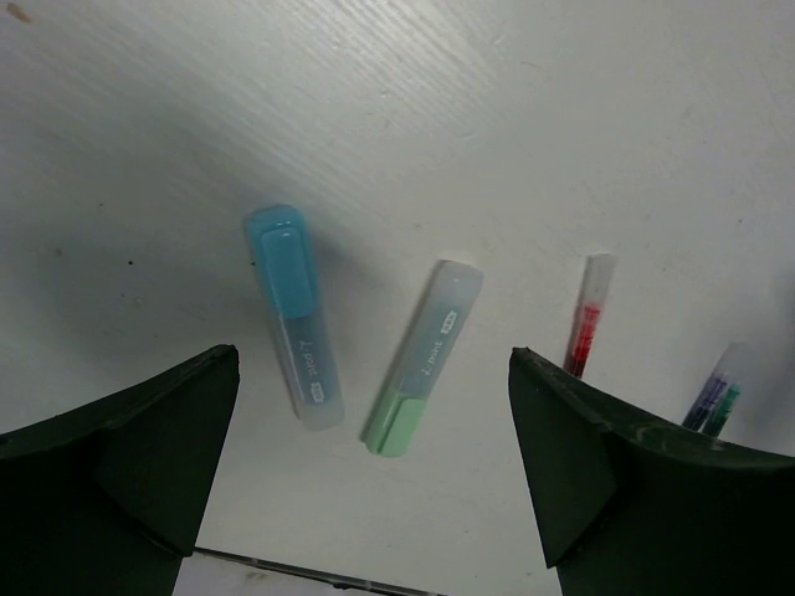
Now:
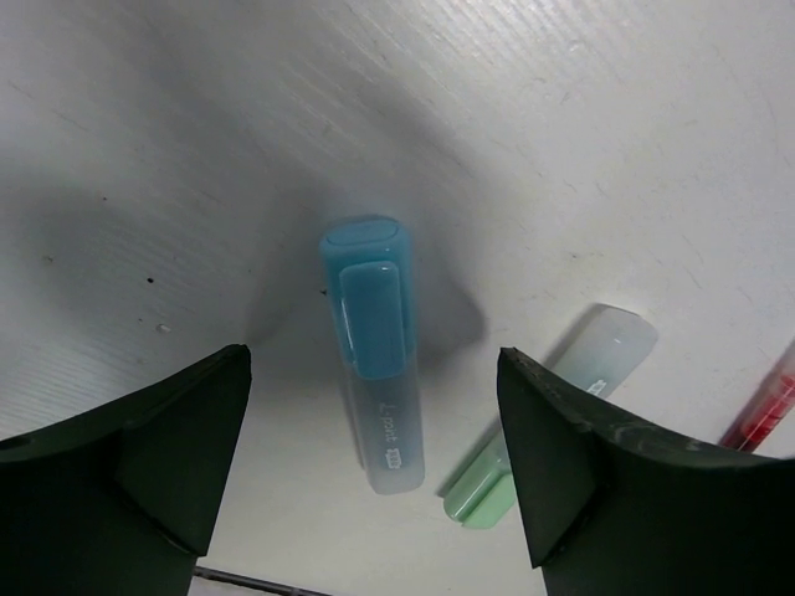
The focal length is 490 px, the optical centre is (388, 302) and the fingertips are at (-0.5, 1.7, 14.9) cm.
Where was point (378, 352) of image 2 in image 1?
[292, 295]
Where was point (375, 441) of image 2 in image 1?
[301, 376]
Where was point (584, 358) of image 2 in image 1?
[439, 300]
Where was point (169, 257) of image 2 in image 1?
[143, 244]
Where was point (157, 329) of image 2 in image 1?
[134, 302]
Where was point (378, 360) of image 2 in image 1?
[293, 302]
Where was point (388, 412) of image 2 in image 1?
[307, 349]
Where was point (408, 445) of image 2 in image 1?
[326, 379]
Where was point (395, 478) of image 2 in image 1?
[321, 412]
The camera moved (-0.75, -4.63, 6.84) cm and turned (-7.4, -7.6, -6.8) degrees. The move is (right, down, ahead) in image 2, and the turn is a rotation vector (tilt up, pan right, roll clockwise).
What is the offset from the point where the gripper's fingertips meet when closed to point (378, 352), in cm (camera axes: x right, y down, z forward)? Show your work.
Same point in image 1: (292, 295)
Lens distortion: small
With the camera's turn undone = (292, 295) rotated by (7.4, 7.6, 6.8) degrees = (363, 224)
Parallax in y = 224 - 352 = -128 px
Pixels from centre = 224 - 302 = -78 px
Depth = (focal length * move down - pixels from centre * move ahead) / parallax = (490 * (-4.63) - (-78) * 6.84) / (-128) = (-2268.7 - (-533.52)) / (-128) = -1735.18 / (-128) = 13.6 cm
Right of the camera = (x - centre x) * depth / focal length = (378 - 388) * 13.6 / 490 = -0.3 cm
Down from the camera = (y - centre y) * depth / focal length = (352 - 302) * 13.6 / 490 = 1.4 cm
From the fingertips = (right, down, depth) - fingertips = (-0.3, 1.4, 13.6) - (-0.5, 1.7, 14.9) = (0.2, -0.3, -1.3) cm
Between the fingers? maybe
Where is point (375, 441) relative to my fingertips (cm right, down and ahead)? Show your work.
Same point in image 1: (301, 376)
Lens distortion: small
With the camera's turn undone = (301, 376) rotated by (7.4, 7.6, 6.8) degrees = (363, 305)
Parallax in y = 305 - 441 = -136 px
Pixels from centre = 305 - 302 = 3 px
Depth = (focal length * move down - pixels from centre * move ahead) / parallax = (490 * (-4.63) - 3 * 6.84) / (-136) = (-2268.7 - 20.52) / (-136) = -2289.22 / (-136) = 16.8 cm
Right of the camera = (x - centre x) * depth / focal length = (375 - 388) * 16.8 / 490 = -0.4 cm
Down from the camera = (y - centre y) * depth / focal length = (441 - 302) * 16.8 / 490 = 4.8 cm
From the fingertips = (right, down, depth) - fingertips = (-0.4, 4.8, 16.8) - (-0.5, 1.7, 14.9) = (0.1, 3.1, 1.9) cm
Between the fingers? no
